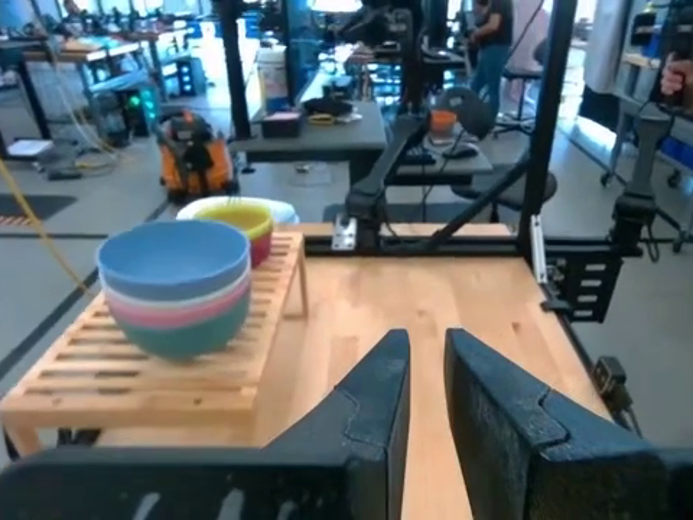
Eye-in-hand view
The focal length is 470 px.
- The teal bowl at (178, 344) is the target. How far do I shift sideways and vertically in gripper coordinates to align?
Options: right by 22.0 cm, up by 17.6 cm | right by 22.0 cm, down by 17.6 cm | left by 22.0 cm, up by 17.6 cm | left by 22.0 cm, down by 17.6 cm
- left by 22.0 cm, down by 17.6 cm
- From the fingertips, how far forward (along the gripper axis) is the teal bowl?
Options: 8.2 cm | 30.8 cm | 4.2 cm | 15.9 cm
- 30.8 cm
